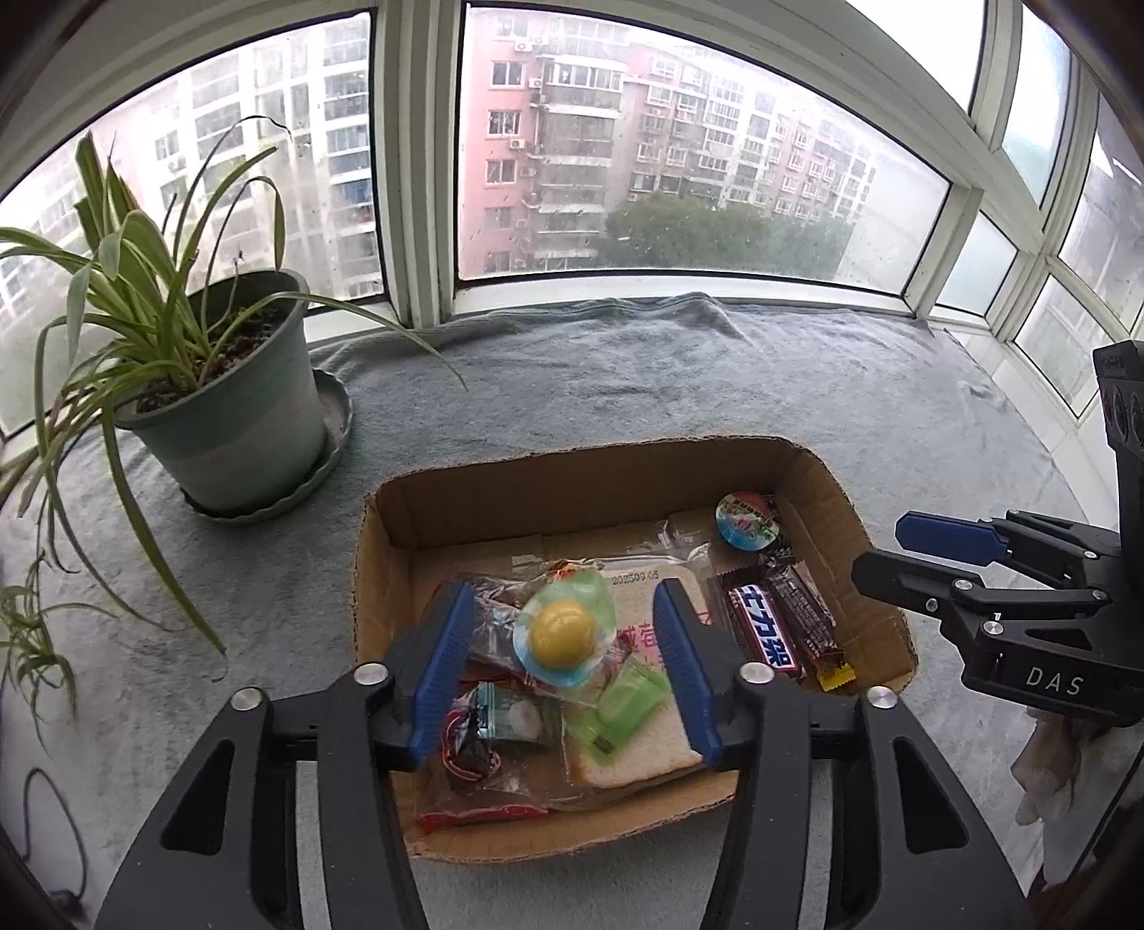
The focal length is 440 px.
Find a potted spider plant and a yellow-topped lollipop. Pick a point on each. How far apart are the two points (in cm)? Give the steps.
Potted spider plant: pixel (229, 408), depth ≈ 17.7 cm
Yellow-topped lollipop: pixel (565, 634), depth ≈ 16.3 cm
Gap in the image plane ≈ 19.7 cm
Depth gap = 17.7 - 16.3 = 1.4 cm
Total distance = √(gap in the image plane² + depth gap²) = √(19.7² + 1.4²) = 19.7 cm
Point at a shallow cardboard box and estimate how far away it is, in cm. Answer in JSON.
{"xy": [573, 487], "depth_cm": 23.6}
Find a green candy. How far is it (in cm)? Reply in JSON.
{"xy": [630, 698], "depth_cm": 16.8}
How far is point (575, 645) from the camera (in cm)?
16.3
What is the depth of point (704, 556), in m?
0.21
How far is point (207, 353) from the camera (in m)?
0.19
